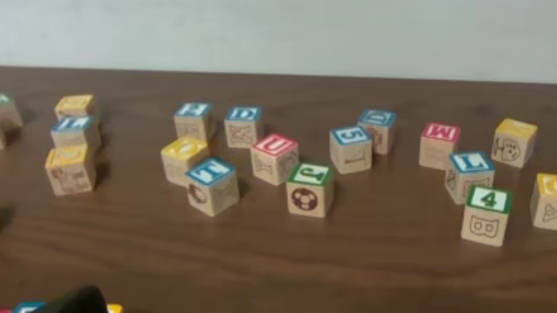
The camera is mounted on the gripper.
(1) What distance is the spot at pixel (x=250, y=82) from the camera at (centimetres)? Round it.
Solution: 62 cm
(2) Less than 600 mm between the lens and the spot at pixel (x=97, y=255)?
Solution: Yes
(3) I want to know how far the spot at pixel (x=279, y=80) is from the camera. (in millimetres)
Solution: 622 mm
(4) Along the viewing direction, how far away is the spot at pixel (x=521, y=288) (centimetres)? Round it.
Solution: 30 cm
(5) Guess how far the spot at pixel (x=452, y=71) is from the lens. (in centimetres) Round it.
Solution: 59 cm
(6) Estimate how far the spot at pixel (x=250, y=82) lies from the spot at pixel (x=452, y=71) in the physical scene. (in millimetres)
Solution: 255 mm
